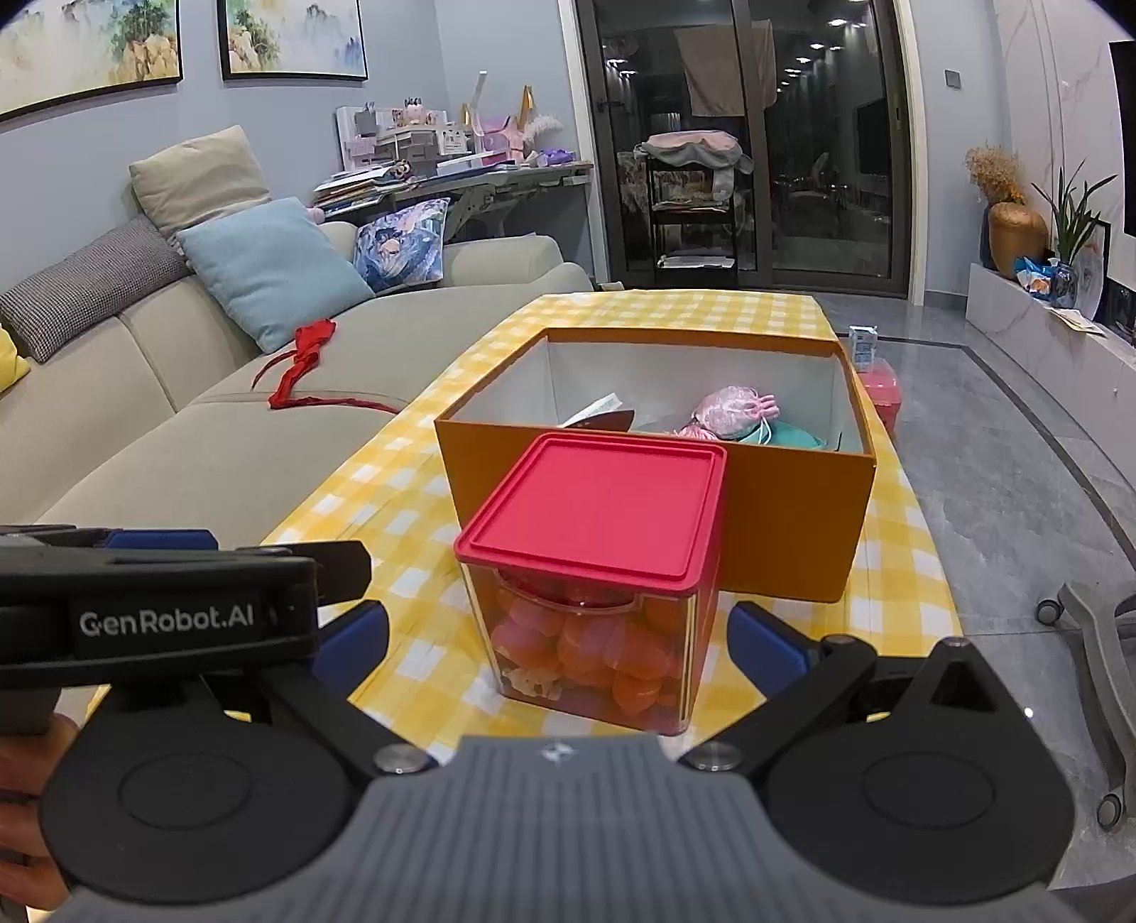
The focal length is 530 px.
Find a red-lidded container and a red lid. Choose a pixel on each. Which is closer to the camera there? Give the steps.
Red-lidded container: pixel (589, 559), depth ≈ 23.4 cm
Red lid: pixel (625, 510), depth ≈ 26.4 cm
Comparison: 23.4 < 26.4
Answer: red-lidded container
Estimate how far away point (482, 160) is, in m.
1.484
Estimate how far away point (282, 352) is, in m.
1.052
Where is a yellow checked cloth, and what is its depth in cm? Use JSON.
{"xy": [435, 694], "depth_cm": 31.2}
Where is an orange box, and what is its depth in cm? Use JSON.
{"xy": [794, 510], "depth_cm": 30.2}
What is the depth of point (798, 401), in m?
0.473
